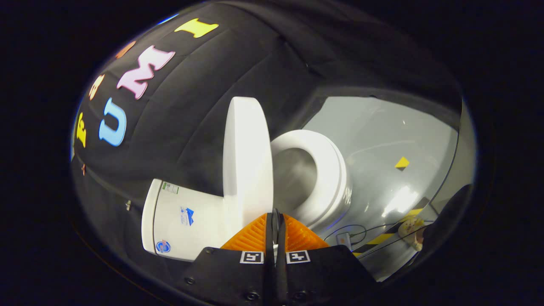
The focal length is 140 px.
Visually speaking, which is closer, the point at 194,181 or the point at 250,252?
the point at 250,252

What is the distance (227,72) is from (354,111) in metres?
0.743

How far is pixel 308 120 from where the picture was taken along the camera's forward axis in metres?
0.926

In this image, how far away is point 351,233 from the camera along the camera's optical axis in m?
0.417

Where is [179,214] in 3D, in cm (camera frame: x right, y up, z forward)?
(-30.8, -20.5, 33.4)

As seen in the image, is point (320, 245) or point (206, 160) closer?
point (320, 245)

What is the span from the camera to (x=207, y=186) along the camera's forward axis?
3.091 ft

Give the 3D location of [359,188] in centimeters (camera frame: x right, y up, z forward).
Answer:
(34.5, -14.1, 49.0)

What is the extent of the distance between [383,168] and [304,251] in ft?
1.871

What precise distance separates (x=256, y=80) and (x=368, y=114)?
650mm

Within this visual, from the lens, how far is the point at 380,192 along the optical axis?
41.8 centimetres

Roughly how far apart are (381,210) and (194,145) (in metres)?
1.007

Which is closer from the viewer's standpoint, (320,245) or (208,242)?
(320,245)

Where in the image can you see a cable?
[365,231]

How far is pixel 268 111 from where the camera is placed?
31.98 inches

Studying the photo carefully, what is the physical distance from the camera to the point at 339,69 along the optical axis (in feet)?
1.937

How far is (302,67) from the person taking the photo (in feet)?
2.317

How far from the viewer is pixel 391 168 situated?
0.416 metres
